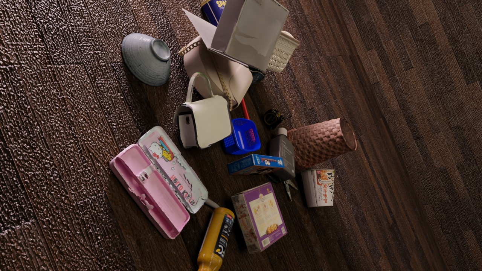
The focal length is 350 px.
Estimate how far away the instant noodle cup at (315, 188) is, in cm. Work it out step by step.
Endpoints: (317, 169), (317, 206)
Physical span ≈ 13.2 cm
Apparent span = 206 - 169 = 37 px
Distance from the camera = focal length × physical span / apparent span = 350 × 13.2 / 37 = 124.9 cm
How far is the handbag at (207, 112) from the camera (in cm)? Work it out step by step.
Endpoints: (200, 72), (200, 148)
Physical span ≈ 18.7 cm
Apparent span = 148 - 72 = 76 px
Distance from the camera = focal length × physical span / apparent span = 350 × 18.7 / 76 = 86.1 cm
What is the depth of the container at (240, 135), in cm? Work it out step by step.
Endpoints: (222, 141), (260, 141)
Physical span ≈ 10.7 cm
Apparent span = 260 - 222 = 38 px
Distance from the camera = focal length × physical span / apparent span = 350 × 10.7 / 38 = 98.6 cm
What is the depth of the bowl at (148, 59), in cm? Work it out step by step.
Endpoints: (145, 34), (146, 84)
Physical span ≈ 11.6 cm
Apparent span = √((146 - 145)² + (84 - 34)²) = 50 px
Distance from the camera = focal length × physical span / apparent span = 350 × 11.6 / 50 = 81.2 cm
